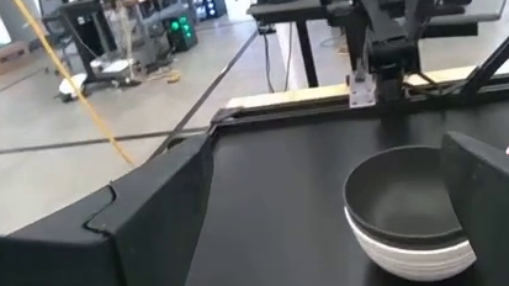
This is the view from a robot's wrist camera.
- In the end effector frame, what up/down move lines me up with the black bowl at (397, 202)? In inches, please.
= down by 9.1
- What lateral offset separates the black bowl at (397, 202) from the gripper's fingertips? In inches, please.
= right by 4.3
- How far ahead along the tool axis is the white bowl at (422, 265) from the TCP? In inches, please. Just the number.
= 7.1
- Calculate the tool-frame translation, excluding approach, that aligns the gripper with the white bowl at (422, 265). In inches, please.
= right by 4.1 / down by 8.5
